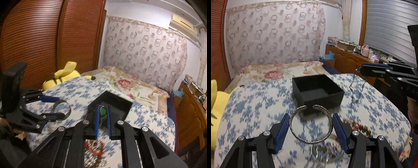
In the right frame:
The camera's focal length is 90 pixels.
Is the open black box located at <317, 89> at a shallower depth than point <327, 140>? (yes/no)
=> No
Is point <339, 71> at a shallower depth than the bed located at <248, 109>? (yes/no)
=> No
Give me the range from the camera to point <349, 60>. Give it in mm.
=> Around 1651 millimetres
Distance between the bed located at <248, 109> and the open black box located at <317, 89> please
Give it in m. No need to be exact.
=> Around 0.27 metres
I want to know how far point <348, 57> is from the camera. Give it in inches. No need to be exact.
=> Around 65 inches
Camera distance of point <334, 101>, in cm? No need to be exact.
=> Around 26 centimetres
